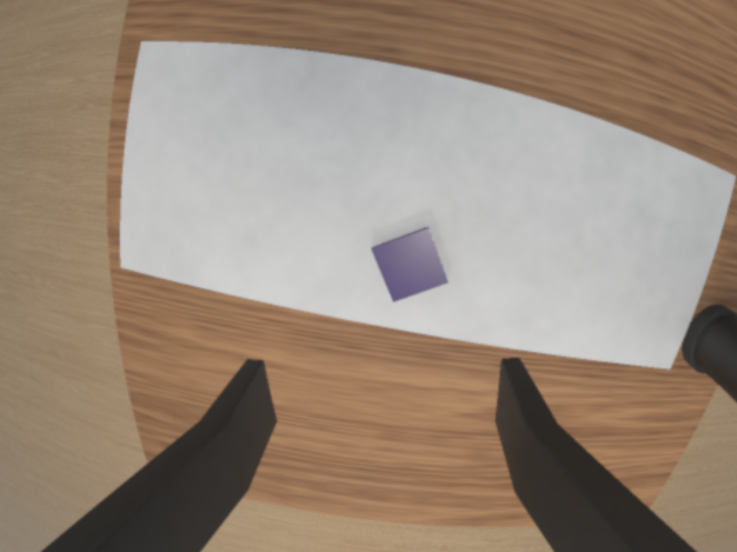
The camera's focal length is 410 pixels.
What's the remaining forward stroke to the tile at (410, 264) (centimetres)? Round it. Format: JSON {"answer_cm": 27}
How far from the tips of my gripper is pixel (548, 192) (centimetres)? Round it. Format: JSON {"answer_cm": 31}
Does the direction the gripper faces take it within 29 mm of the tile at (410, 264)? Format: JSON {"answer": false}
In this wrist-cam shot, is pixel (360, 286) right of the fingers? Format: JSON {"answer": false}
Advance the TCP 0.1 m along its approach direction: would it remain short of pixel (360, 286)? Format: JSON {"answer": true}
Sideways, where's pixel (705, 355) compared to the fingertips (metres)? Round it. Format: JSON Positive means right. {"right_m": 0.35}
